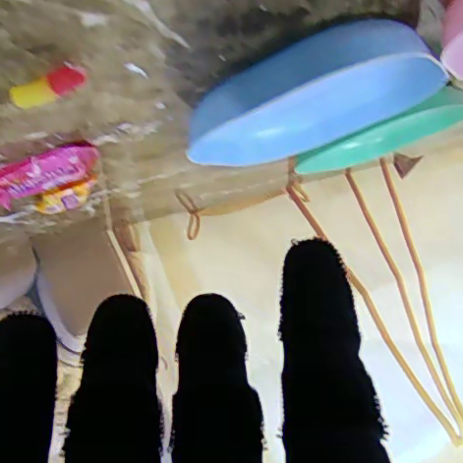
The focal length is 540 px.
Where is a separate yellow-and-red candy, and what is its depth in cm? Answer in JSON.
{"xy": [47, 86], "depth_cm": 19.9}
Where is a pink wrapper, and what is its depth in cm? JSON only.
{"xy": [36, 174], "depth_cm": 28.6}
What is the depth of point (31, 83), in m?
0.20
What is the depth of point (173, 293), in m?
0.61
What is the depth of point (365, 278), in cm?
70.8
